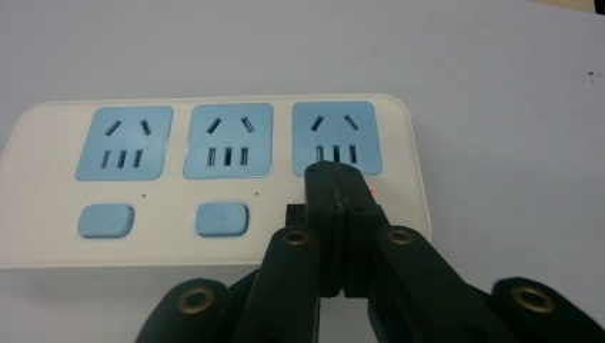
| power strip pixel | (214, 177) |
